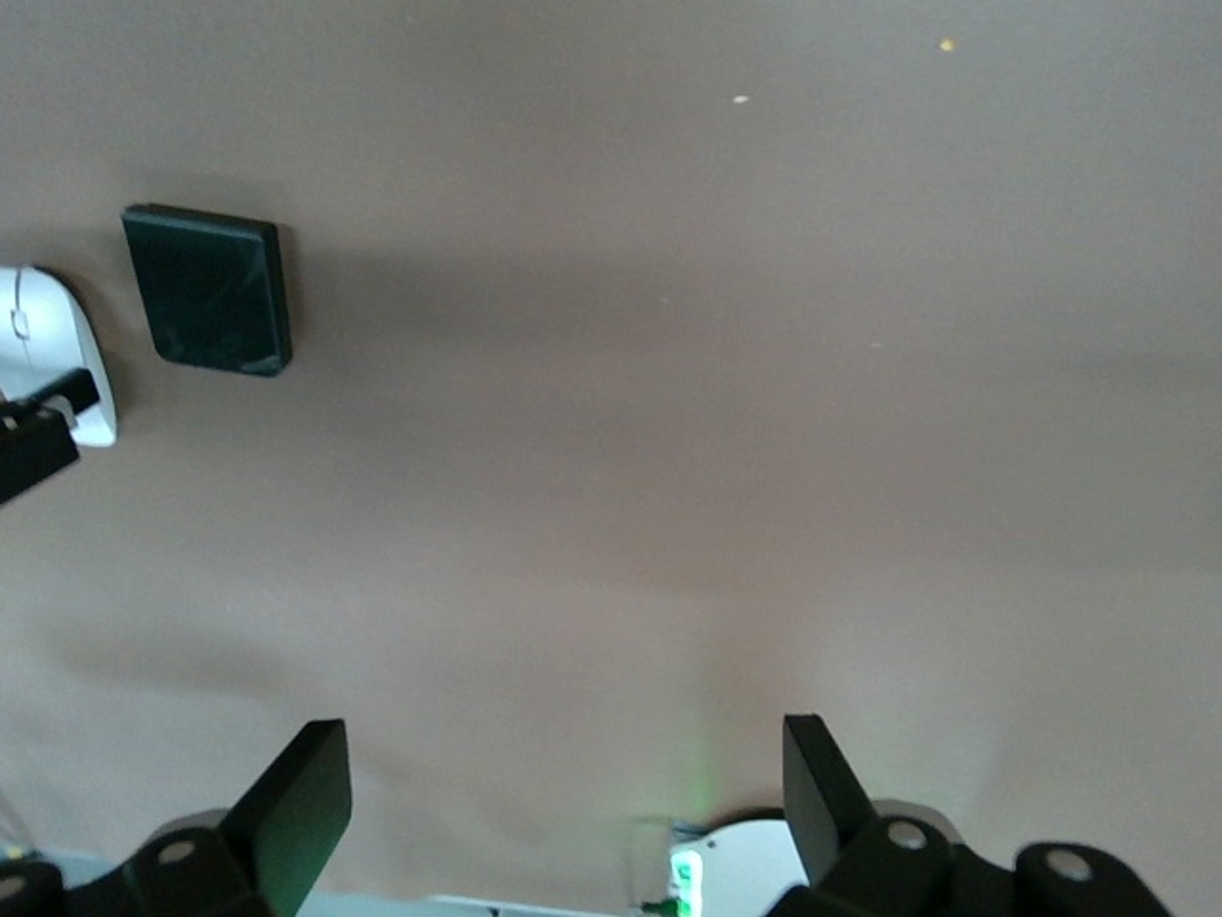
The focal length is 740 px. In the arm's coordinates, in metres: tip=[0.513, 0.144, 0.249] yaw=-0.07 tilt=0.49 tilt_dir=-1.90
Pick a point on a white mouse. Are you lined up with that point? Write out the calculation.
White mouse: pixel (48, 342)
Going straight down, the gripper lands at: (654, 301)
Gap right in the picture ~ -0.334 m
Gap up in the picture ~ -0.027 m
Picture right, in the arm's axes = (cos(yaw), sin(yaw)) = (cos(-0.07), sin(-0.07)) = (0.998, -0.070)
Picture up, in the arm's axes = (-sin(yaw), cos(yaw)) = (0.070, 0.998)
Move = gap right * picture right + gap up * picture up = -0.334 * (0.998, -0.070) + (-0.027) * (0.070, 0.998) = (-0.335, -0.004) m
New position = tip + move = (0.513, 0.144) + (-0.335, -0.004) = (0.178, 0.140) m
Distance to move = sqrt((-0.335)**2 + (-0.004)**2) = 0.335 m
Lined up (within 0.02 m)? 0.335 >= 0.02, so no
